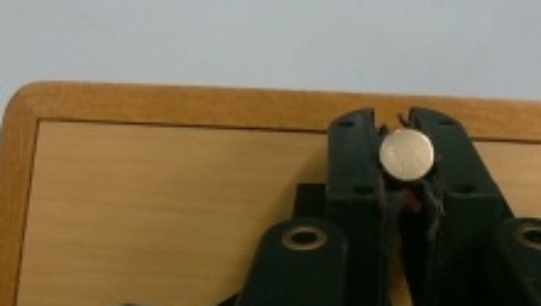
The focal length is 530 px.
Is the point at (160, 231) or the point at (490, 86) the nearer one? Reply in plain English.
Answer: The point at (160, 231), I think.
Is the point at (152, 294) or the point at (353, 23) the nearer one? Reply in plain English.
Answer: The point at (152, 294), I think.
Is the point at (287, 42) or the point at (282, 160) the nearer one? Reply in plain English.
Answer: The point at (282, 160), I think.
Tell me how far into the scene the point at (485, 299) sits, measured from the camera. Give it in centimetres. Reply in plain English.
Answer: Maybe 7.0 centimetres.
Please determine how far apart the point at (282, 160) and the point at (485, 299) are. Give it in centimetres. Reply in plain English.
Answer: It comes to 4.6 centimetres.
